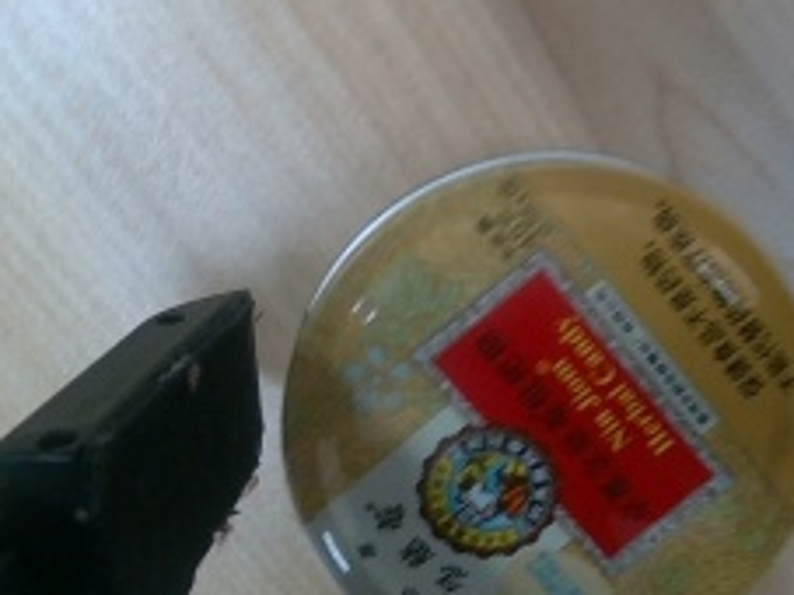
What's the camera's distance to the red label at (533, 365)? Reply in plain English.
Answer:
Roughly 9.7 centimeters.
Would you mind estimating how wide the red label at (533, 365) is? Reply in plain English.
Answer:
Close to 1.4 centimeters.
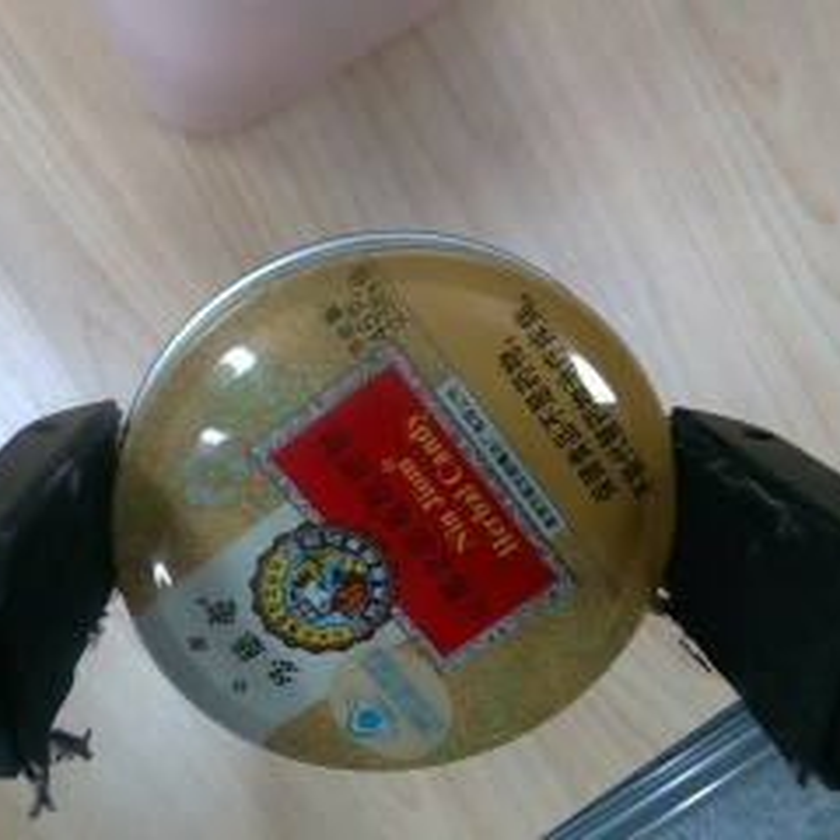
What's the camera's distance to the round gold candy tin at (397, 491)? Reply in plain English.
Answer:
Roughly 8.6 centimeters.
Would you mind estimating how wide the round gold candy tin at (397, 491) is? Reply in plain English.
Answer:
Close to 6.5 centimeters.
